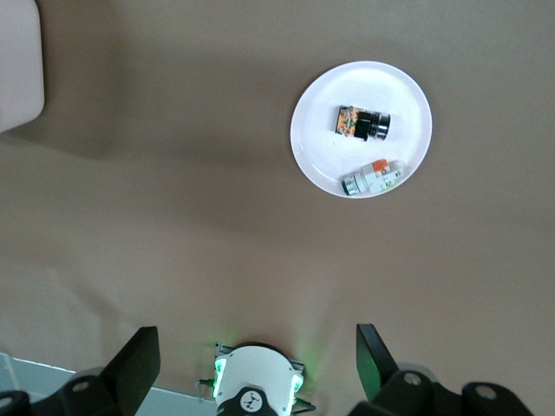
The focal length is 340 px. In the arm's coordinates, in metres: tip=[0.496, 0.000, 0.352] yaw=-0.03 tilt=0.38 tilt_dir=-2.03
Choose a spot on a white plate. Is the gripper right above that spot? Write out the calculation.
White plate: pixel (370, 86)
Where the gripper would land: (309, 142)
Error right in the picture: about 0.077 m
Error up in the picture: about 0.075 m
Picture right, in the arm's axes = (cos(yaw), sin(yaw)) = (cos(-0.03), sin(-0.03)) = (1.000, -0.030)
Picture up, in the arm's axes = (-sin(yaw), cos(yaw)) = (0.030, 1.000)
Move = error right * picture right + error up * picture up = 0.077 * (1.000, -0.030) + 0.075 * (0.030, 1.000) = (0.079, 0.073) m
Goal = tip + move = (0.496, 0.000) + (0.079, 0.073) = (0.575, 0.073) m
Distance to move = sqrt(0.079^2 + 0.073^2) = 0.108 m
Lined up (within 0.02 m)? 0.108 >= 0.02, so no
